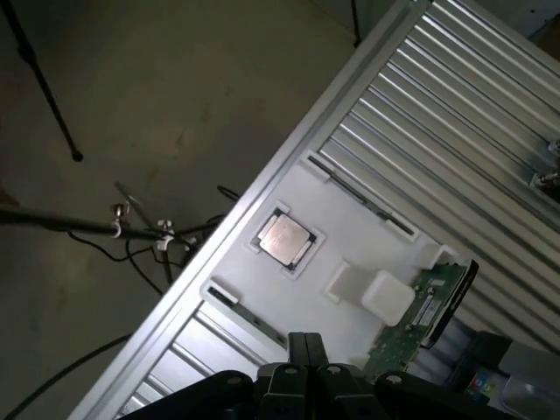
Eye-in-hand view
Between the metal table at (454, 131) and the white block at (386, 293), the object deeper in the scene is the metal table.
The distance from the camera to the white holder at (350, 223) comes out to 37.0 cm.
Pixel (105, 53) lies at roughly 128.9 cm from the camera.
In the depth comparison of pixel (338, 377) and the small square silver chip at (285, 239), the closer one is pixel (338, 377).
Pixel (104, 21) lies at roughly 130.7 cm from the camera.
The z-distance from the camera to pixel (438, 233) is 38.5 cm.
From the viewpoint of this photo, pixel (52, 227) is 35.4 cm away.
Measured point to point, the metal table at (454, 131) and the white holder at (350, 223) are 17.1 cm apart.
